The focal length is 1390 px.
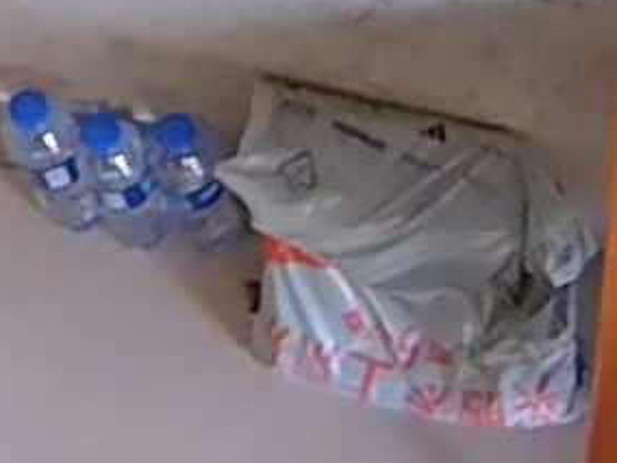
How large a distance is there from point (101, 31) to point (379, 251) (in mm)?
285

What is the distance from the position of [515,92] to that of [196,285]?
41.2 centimetres

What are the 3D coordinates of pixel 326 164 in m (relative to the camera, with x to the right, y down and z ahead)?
(0.015, -0.053, 1.103)

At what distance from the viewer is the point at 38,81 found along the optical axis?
1.246 metres

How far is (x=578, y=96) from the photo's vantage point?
1124 mm

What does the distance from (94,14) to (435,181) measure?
299 mm

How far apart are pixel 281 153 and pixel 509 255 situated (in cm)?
20.2

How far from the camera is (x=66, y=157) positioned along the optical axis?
1.250m

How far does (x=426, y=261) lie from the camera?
1.143 meters

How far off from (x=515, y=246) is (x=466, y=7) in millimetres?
223

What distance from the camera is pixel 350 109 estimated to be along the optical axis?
1.125 m

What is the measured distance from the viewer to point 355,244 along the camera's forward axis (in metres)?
1.103

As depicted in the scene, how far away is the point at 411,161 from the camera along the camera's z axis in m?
1.128

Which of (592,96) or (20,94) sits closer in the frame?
(592,96)

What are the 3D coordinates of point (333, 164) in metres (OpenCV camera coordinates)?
(0.020, -0.053, 1.107)

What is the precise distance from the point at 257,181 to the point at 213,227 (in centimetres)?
25.4

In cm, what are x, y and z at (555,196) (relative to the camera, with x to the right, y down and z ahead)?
(20.5, -2.9, 114.4)

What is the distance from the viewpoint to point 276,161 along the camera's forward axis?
1.084 meters

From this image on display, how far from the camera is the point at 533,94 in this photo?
1.099 m

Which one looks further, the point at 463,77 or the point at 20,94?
the point at 20,94
